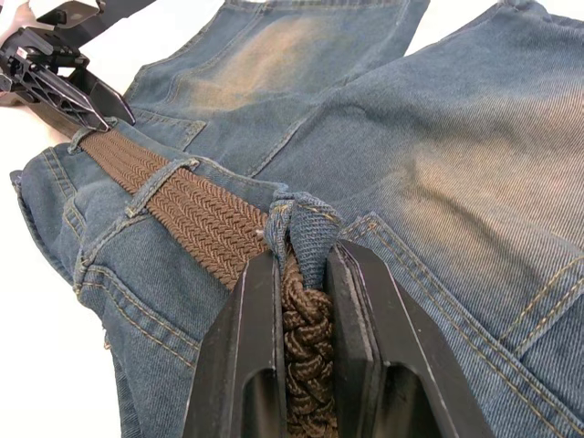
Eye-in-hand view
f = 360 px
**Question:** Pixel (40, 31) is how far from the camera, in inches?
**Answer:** 10

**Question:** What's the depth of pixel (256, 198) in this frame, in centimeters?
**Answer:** 15

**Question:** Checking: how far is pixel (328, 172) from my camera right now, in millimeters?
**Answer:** 194

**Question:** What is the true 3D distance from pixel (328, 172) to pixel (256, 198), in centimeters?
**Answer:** 6

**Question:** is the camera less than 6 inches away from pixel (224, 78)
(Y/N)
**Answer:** N.

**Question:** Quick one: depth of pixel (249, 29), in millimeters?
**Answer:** 391

